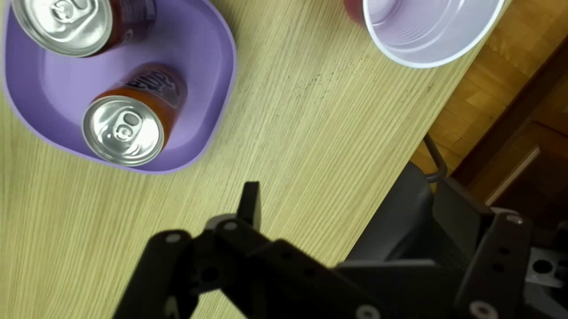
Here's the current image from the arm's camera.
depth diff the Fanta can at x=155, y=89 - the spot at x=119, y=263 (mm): -173
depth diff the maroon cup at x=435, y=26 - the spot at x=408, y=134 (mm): -129
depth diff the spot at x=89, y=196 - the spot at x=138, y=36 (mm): 101
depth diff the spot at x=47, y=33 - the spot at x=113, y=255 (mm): -221
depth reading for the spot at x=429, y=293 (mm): 87
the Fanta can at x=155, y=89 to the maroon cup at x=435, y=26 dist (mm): 217
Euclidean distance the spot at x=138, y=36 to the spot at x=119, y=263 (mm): 296
